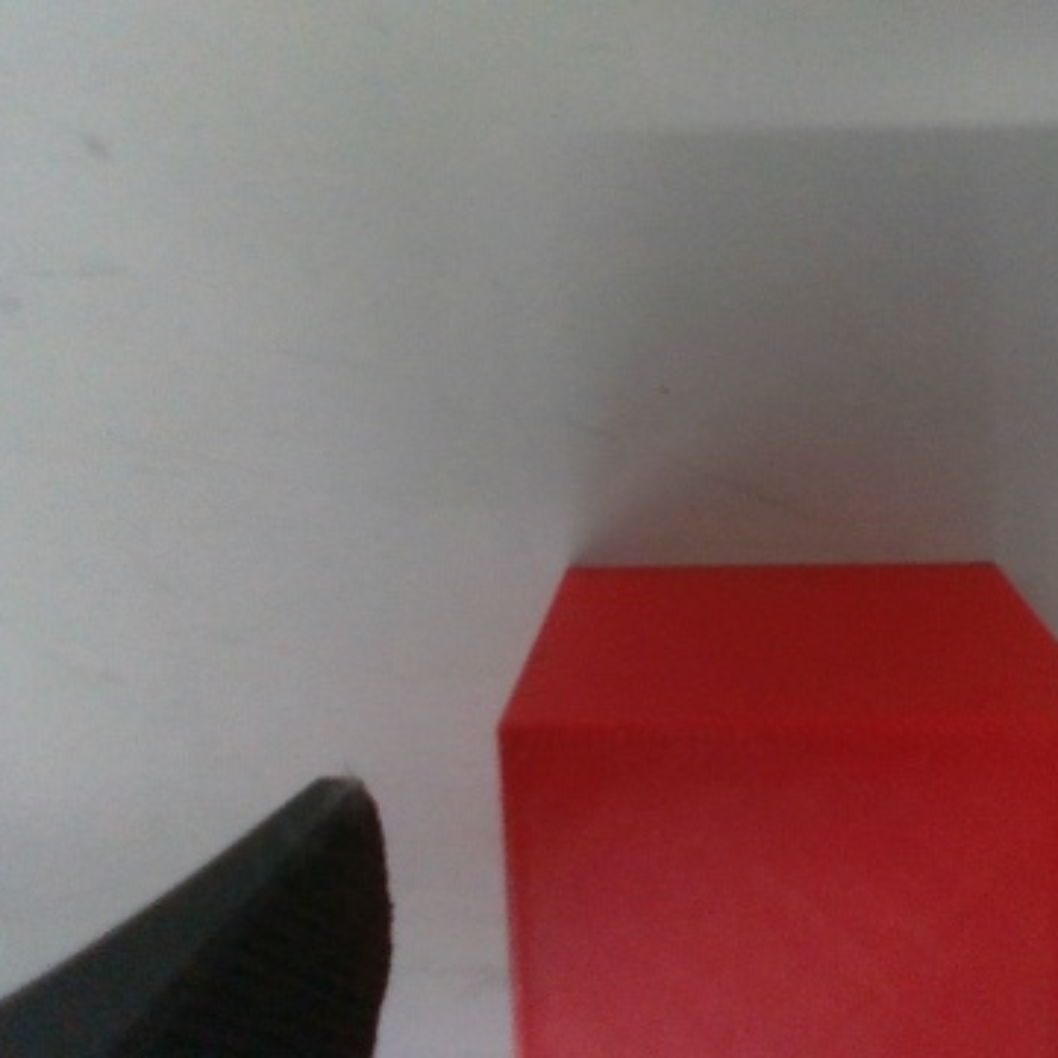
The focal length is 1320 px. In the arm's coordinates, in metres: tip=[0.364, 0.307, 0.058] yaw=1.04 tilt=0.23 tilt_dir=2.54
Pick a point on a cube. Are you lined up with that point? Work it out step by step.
Cube: pixel (800, 800)
Where the gripper would land: (773, 894)
Offset right in the image ≈ 0.001 m
Offset up in the image ≈ 0.014 m
Image right, in the arm's axes = (cos(yaw), sin(yaw)) = (cos(1.04), sin(1.04)) = (0.506, 0.862)
Image up, in the arm's axes = (-sin(yaw), cos(yaw)) = (-0.862, 0.506)
Move = offset right × image right + offset up × image up = 0.001 × (0.506, 0.862) + 0.014 × (-0.862, 0.506) = (-0.012, 0.008) m
Goal = tip + move = (0.364, 0.307) + (-0.012, 0.008) = (0.352, 0.315) m
Distance to move = √((-0.012)² + 0.008²) = 0.014 m
Lined up (within 0.02 m)? 0.014 < 0.02, so yes
